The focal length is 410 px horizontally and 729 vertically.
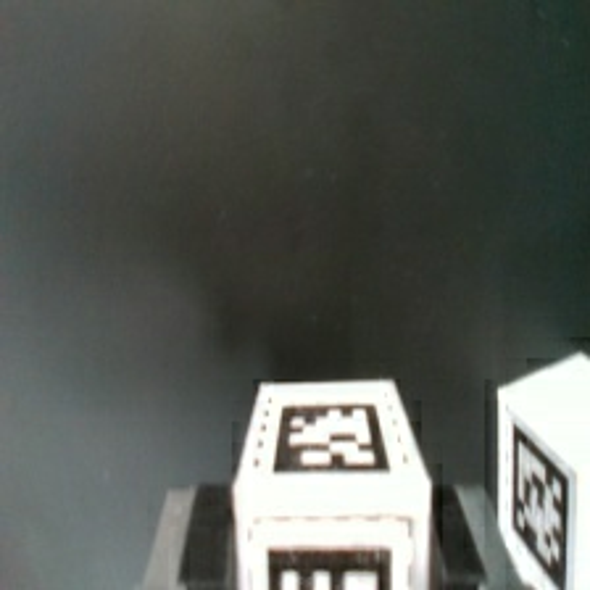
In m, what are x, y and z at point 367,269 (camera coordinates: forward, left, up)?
(0.113, -0.018, 0.003)

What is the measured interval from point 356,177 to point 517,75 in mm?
48

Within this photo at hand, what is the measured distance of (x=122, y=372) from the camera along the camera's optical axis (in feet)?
0.336

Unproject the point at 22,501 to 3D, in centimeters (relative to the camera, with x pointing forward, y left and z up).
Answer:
(10.1, 6.7, -2.9)

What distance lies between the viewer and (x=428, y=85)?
0.110 metres

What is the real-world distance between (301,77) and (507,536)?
100 millimetres

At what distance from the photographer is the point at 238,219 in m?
0.104

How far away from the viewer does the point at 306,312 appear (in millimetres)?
110

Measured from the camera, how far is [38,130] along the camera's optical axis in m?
0.093

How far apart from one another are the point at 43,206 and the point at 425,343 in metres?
0.099

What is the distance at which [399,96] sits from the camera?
4.28 inches

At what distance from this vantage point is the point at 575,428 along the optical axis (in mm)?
108

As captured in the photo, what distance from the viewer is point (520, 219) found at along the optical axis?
0.396 ft

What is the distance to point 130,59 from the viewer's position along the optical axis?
95 mm

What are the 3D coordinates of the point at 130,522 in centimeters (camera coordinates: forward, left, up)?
(10.7, 4.3, -3.4)

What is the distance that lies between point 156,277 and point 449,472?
9.0 centimetres

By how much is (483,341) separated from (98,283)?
0.105 meters
